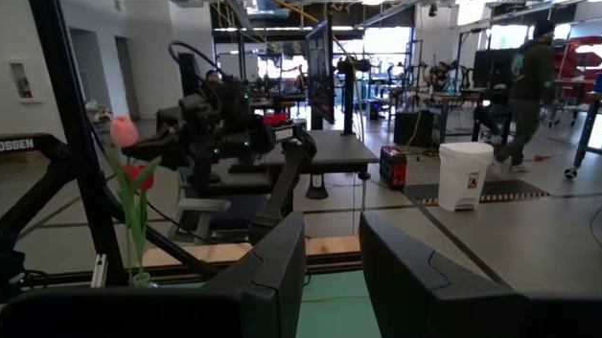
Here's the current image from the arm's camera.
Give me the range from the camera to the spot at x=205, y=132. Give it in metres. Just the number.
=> 0.50
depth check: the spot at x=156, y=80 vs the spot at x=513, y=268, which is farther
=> spot at x=156, y=80
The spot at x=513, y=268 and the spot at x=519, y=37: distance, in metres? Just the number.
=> 4.49
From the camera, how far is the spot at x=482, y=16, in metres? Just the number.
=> 5.05
